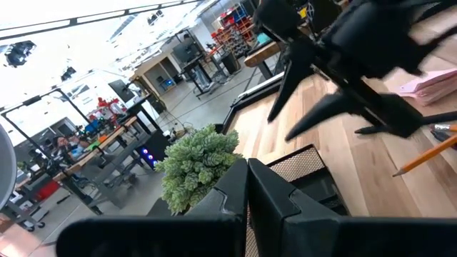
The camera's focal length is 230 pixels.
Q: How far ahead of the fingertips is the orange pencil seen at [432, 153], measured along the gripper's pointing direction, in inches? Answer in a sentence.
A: The approach depth from the fingertips to the orange pencil seen at [432, 153] is about 5.0 in.
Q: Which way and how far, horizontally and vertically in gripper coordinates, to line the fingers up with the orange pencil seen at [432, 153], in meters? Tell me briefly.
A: Go 0.207 m to the right and 0.052 m down.
